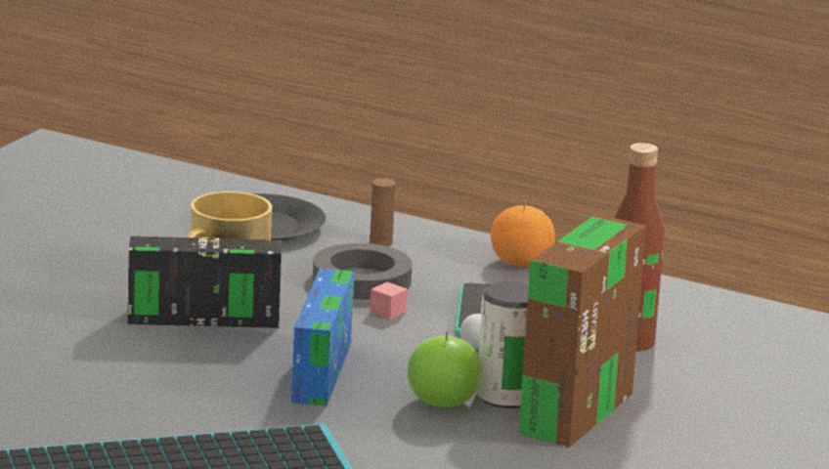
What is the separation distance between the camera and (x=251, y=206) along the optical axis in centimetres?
348.5

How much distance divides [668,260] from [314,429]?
2.773m

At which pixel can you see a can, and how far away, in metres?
(502, 343), 3.186 metres

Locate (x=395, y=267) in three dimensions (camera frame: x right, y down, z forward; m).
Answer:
(-0.022, 0.038, 3.508)

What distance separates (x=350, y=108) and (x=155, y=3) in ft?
2.778

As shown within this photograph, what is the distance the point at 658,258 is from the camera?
10.968 ft

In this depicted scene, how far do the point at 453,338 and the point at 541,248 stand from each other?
1.266 feet

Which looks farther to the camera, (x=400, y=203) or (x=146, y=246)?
(x=400, y=203)

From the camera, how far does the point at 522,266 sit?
11.727 ft

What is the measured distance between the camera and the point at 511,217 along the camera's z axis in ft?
11.684

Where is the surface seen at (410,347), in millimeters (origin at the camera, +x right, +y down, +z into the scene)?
(-5, 125, 3354)

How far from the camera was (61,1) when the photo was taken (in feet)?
23.514

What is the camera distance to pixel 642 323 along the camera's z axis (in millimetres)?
3362

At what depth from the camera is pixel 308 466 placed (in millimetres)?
3025

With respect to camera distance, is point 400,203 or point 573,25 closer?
point 400,203

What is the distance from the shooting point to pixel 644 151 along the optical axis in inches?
130.04

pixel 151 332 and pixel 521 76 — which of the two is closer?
pixel 151 332

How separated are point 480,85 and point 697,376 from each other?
11.340ft
